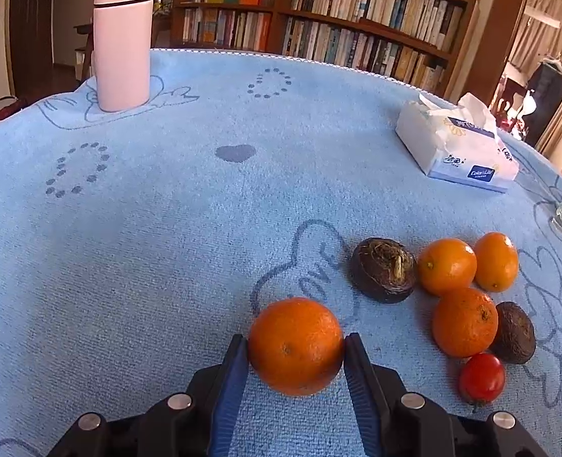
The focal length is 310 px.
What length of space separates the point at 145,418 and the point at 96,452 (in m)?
0.018

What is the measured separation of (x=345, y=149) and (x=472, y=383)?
219 millimetres

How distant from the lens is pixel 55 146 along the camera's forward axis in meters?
0.211

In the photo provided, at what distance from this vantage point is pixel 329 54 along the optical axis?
1231mm

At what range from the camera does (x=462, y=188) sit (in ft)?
0.887

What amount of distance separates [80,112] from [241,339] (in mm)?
311

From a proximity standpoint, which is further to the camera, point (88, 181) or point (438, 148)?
point (438, 148)

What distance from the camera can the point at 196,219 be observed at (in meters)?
0.185

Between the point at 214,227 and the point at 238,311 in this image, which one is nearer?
the point at 238,311

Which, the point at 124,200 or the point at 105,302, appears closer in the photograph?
the point at 105,302

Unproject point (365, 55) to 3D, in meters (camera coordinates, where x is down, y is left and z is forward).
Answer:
(-0.741, -0.344, 1.137)

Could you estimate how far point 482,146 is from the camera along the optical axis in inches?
10.29

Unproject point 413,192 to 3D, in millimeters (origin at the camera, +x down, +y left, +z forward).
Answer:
(-33, -111, 245)

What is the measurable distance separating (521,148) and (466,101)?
0.181 meters

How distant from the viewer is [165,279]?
15.2cm

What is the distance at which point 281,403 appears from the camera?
0.383 feet

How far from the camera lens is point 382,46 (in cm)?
107.6

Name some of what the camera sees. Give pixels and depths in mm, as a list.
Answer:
- red tomato (481, 378): 115 mm
- bookshelf (325, 15): 1130 mm
- blue towel-covered table (147, 243): 166 mm
- pink bottle (121, 40): 244 mm
